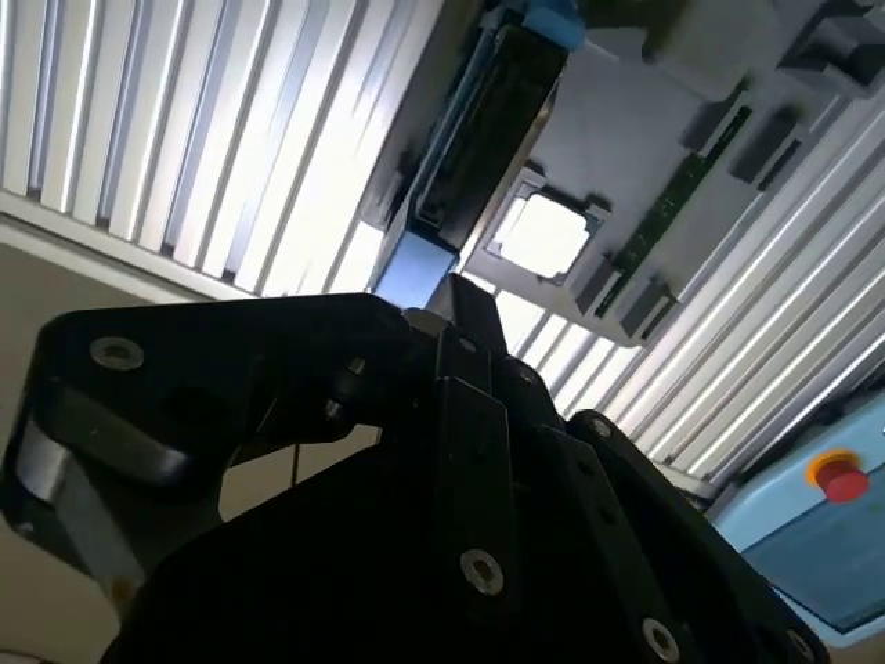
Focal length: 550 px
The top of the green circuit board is 27mm above the tabletop.
